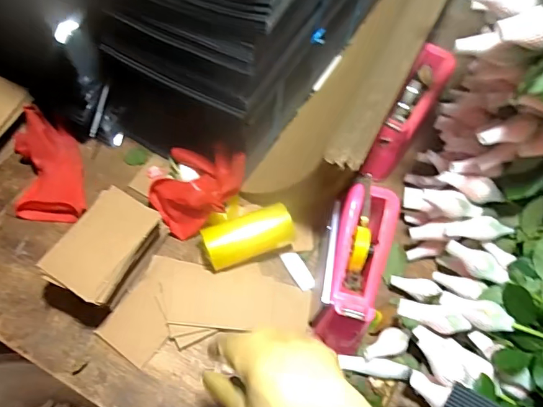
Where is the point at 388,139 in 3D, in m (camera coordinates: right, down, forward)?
(0.164, -0.087, 0.669)

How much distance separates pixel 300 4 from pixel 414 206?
310mm

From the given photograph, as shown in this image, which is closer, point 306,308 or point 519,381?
point 519,381

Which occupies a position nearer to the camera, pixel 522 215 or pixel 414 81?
pixel 522 215

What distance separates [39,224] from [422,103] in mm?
596

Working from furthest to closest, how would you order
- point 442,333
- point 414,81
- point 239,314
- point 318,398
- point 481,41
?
point 414,81 > point 239,314 > point 442,333 > point 481,41 > point 318,398

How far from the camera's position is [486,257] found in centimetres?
57.5

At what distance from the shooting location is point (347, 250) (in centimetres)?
57.2

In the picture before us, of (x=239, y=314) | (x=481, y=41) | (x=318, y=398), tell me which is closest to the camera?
(x=318, y=398)

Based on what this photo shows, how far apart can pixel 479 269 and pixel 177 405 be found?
0.415 meters

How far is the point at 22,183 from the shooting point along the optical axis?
679 mm

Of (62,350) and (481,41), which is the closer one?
(481,41)

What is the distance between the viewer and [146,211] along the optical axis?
567mm

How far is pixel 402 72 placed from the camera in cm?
58.4

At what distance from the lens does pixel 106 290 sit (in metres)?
0.522

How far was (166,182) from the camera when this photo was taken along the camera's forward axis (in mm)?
647

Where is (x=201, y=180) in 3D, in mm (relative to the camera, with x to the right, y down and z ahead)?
(-101, -28, 640)

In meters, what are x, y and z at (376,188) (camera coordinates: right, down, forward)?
(0.137, -0.015, 0.608)

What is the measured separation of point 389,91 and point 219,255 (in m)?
0.291

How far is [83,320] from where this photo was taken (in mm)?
583

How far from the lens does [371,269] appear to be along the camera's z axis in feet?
1.870

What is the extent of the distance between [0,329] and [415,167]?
65.6 cm

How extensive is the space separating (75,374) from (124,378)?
0.061 meters
